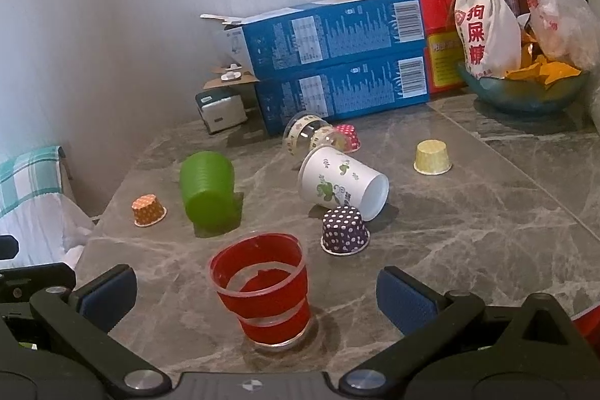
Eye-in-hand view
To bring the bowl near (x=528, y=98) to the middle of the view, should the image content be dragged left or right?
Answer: left
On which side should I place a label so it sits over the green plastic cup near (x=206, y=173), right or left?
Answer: left
